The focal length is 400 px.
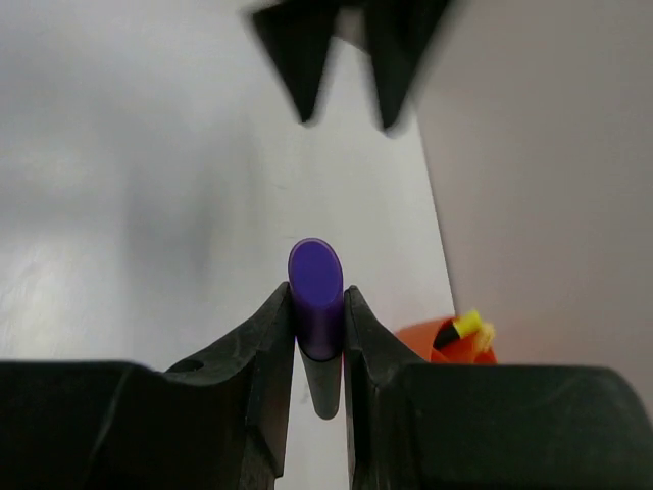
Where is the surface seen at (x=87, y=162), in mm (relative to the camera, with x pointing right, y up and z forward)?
(-227, 72, 362)

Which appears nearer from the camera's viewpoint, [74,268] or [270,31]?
[270,31]

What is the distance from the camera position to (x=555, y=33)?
1.853ft

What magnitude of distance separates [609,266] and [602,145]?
6.11 inches

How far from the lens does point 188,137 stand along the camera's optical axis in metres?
0.438

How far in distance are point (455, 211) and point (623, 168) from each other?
24.4 centimetres

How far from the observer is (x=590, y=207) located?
512 millimetres

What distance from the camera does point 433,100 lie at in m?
0.731

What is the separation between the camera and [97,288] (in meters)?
0.335

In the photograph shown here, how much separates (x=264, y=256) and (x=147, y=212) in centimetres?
13.0

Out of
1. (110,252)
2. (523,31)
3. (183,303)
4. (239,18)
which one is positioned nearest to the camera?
(110,252)

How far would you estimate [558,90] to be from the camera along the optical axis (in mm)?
555

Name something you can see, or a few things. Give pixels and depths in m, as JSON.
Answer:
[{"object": "yellow highlighter", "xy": [468, 327], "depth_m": 0.484}, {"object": "purple highlighter", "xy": [317, 291], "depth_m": 0.113}, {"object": "organiser", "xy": [434, 338], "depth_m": 0.446}]

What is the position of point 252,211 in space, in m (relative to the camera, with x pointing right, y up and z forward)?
(-0.095, 0.035, 0.460)

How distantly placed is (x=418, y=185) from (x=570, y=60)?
279mm

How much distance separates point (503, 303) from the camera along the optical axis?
0.594 m

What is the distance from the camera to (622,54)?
0.497 meters

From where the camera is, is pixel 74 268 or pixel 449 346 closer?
pixel 74 268
